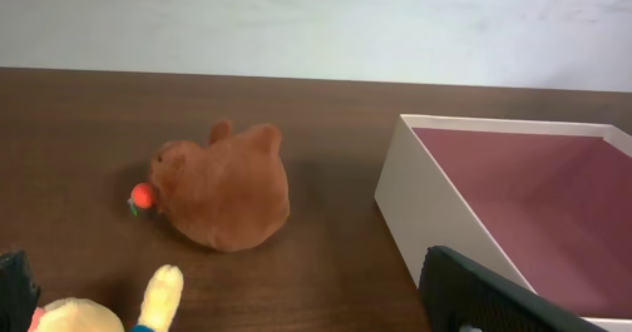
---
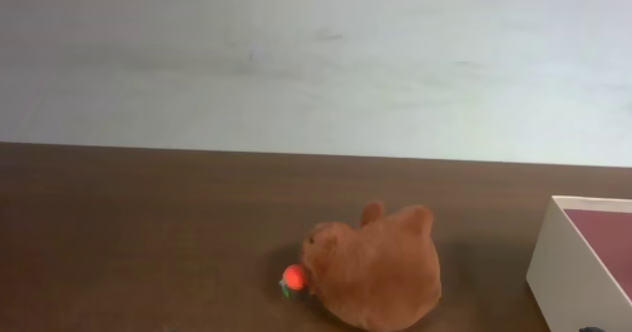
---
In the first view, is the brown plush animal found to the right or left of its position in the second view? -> Left
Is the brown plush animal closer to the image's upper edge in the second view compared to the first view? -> No
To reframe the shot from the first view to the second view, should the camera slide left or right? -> Left
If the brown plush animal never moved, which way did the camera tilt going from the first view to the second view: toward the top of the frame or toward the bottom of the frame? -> Toward the top of the frame
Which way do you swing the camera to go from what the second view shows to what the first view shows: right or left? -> Right
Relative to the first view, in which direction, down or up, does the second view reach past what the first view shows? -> Up
